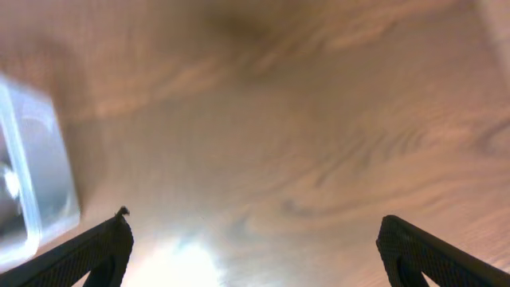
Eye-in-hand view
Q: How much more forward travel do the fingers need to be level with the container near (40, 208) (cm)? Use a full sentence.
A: In the gripper's forward direction, the gap from the tips to the container measures 12.3cm.
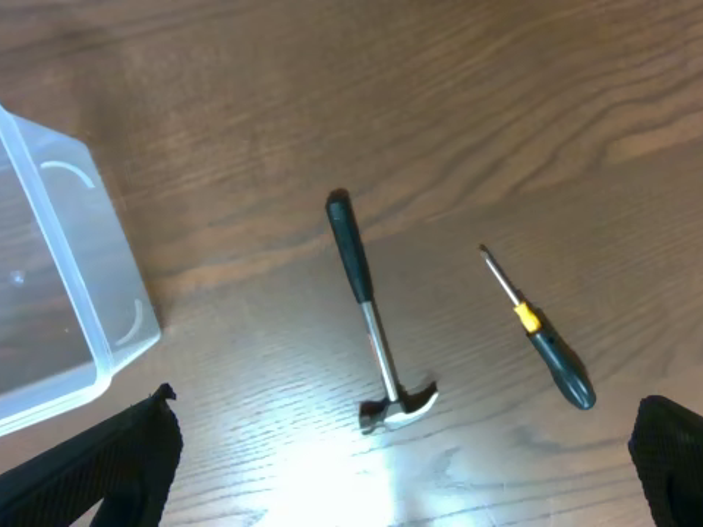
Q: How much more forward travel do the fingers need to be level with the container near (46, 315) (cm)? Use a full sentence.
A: In the gripper's forward direction, the gap from the tips to the container measures 23.8cm.
